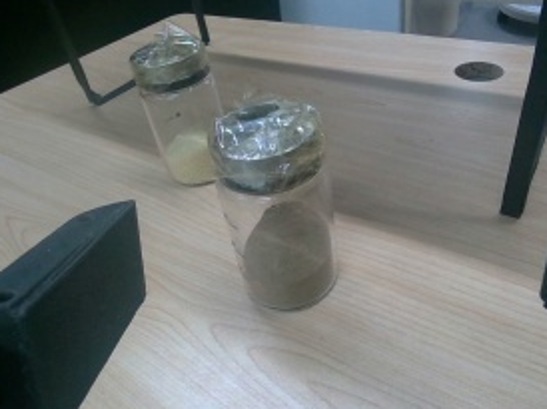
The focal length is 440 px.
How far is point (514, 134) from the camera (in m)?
0.474
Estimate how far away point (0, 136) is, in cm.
62.9
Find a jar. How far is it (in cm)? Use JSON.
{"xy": [170, 62], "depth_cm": 38.9}
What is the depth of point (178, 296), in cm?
35.4
